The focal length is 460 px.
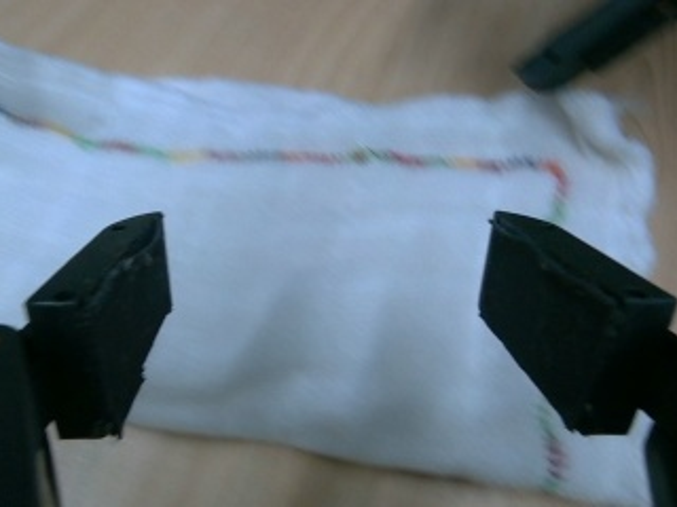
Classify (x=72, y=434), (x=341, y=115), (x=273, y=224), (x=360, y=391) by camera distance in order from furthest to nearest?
(x=341, y=115) → (x=273, y=224) → (x=360, y=391) → (x=72, y=434)

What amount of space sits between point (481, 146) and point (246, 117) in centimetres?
9.5

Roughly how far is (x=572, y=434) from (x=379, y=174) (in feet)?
0.35

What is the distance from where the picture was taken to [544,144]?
7.44 inches

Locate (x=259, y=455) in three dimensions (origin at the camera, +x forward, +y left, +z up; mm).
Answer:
(131, 23, -59)

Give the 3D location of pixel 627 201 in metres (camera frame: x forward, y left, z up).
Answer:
(0.177, -0.105, 0.019)

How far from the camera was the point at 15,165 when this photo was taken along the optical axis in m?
0.17

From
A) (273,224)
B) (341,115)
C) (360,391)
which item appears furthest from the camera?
(341,115)

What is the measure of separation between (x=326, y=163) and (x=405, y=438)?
0.334 feet

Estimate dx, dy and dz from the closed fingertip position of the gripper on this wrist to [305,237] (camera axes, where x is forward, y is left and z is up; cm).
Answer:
(4.9, 1.1, 0.8)

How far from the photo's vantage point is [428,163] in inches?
7.15

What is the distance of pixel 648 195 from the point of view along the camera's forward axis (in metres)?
0.18

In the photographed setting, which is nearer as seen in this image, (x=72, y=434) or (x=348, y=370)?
(x=72, y=434)

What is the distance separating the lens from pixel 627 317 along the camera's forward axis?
0.236 ft

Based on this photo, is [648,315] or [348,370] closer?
[648,315]

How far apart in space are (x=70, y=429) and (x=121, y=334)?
0.056ft

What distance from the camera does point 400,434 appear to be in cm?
13.7

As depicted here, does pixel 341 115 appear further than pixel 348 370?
Yes

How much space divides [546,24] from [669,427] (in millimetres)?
208

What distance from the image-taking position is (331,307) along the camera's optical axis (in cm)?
15.0

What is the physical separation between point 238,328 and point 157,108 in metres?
0.10

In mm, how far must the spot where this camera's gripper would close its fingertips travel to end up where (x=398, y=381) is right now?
52

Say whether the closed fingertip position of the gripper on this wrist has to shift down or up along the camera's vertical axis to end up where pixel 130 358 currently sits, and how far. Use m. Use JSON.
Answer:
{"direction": "down", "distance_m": 0.017}

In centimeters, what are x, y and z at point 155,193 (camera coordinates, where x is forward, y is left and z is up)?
(16.8, 6.9, 2.3)

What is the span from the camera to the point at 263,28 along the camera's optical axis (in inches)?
8.34

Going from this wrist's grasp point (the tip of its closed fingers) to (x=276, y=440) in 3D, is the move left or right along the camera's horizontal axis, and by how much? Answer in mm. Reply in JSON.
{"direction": "left", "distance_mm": 18}

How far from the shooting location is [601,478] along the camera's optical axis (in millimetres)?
135
